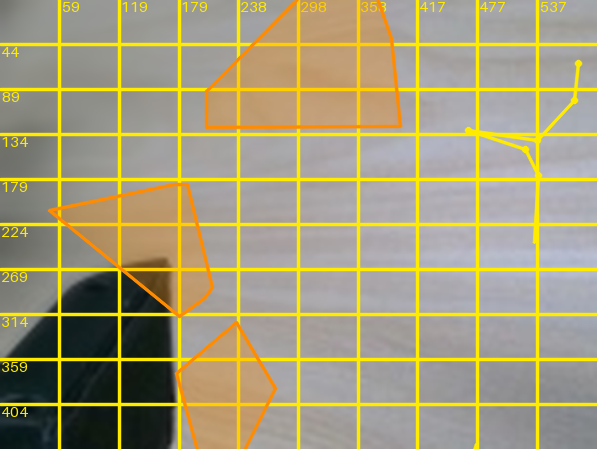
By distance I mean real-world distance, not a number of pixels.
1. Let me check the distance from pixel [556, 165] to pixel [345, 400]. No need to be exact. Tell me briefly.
Just about 7 centimeters.
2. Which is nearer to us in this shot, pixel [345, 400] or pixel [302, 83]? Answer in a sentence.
Pixel [345, 400] is in front.
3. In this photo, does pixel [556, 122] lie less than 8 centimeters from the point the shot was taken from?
no
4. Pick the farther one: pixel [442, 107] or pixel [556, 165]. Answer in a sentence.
Pixel [442, 107] is farther.
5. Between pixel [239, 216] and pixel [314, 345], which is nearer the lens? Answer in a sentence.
That would be pixel [314, 345].
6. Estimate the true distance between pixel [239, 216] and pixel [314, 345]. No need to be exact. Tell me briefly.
Close to 5 centimeters.
